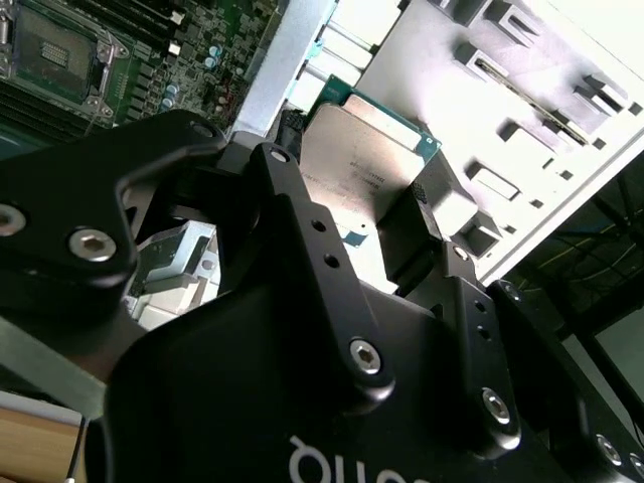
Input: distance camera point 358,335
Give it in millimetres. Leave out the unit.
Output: 70
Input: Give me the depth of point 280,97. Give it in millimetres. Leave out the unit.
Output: 192
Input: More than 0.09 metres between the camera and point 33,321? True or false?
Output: False.
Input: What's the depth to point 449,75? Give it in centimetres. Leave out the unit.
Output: 34.4
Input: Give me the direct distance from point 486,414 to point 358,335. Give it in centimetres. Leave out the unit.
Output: 2.8
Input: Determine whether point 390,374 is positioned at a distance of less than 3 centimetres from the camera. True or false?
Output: False.
